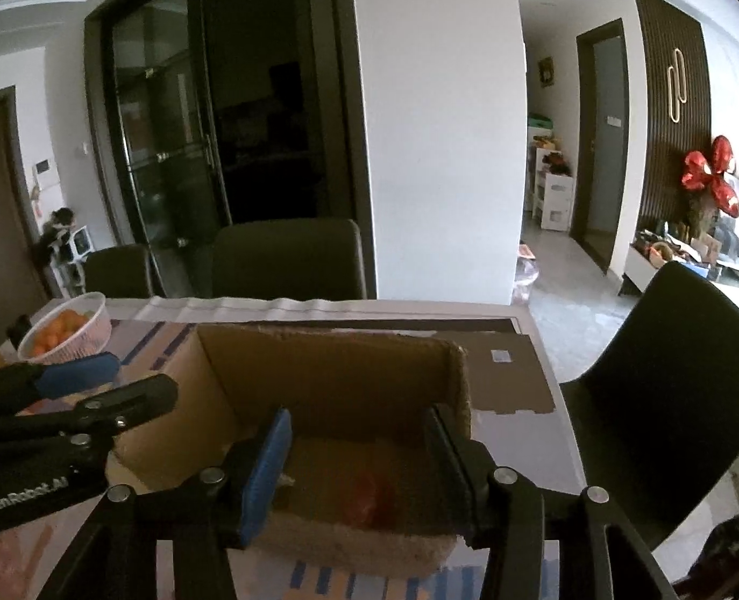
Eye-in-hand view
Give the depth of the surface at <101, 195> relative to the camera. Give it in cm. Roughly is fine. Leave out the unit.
143
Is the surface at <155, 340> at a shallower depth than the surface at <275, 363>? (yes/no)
No.
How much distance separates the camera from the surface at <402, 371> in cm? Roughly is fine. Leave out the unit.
26
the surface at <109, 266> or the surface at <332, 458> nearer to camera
surface at <332, 458>
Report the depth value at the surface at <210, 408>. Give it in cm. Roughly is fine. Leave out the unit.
29
